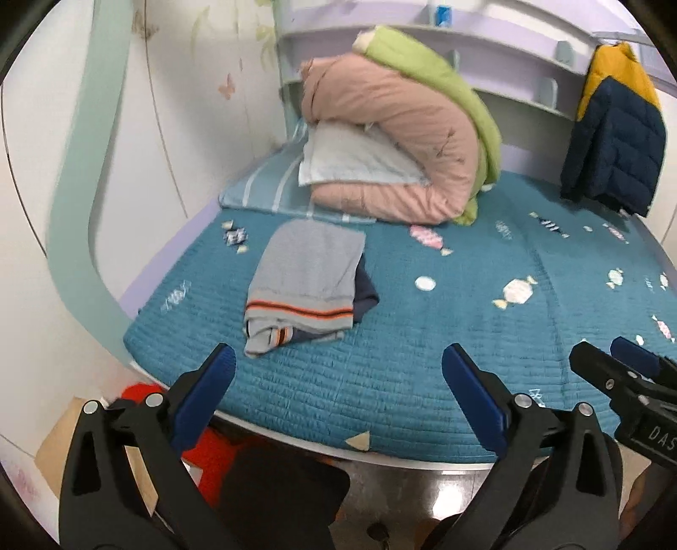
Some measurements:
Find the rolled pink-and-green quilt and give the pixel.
(430, 120)
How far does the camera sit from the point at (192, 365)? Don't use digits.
Forty centimetres.
